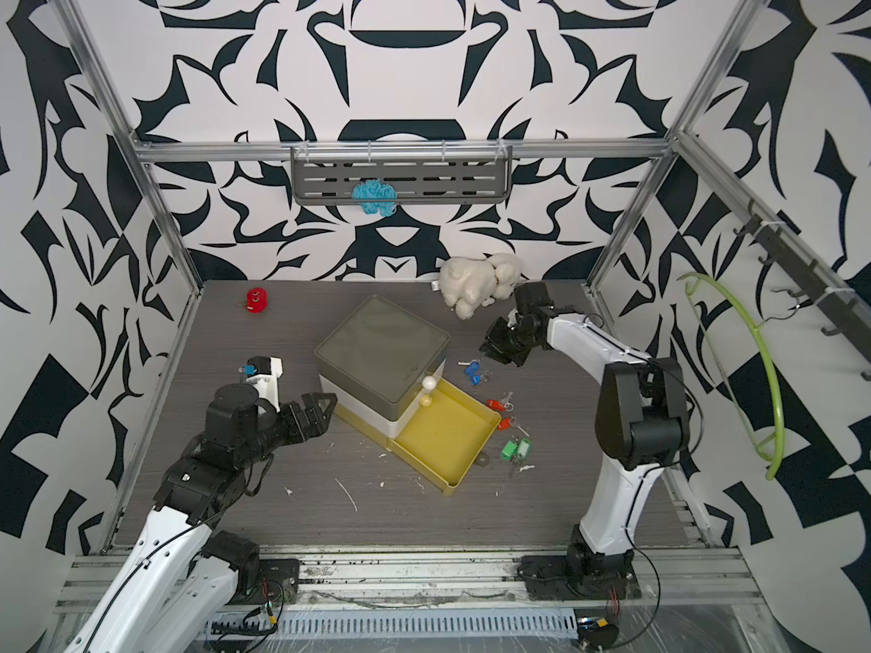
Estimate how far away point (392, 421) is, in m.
0.802
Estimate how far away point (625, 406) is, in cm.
53.1
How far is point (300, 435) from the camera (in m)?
0.637
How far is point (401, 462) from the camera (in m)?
0.893
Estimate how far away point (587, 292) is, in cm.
125.0
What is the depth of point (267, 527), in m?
0.824
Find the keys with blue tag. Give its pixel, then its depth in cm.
(471, 367), 104.9 cm
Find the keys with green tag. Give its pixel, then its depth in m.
(510, 447), 0.914 m
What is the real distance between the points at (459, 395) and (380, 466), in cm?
23.3
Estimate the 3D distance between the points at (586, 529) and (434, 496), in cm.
28.6
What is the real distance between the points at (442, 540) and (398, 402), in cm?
29.1
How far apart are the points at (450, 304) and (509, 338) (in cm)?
31.9
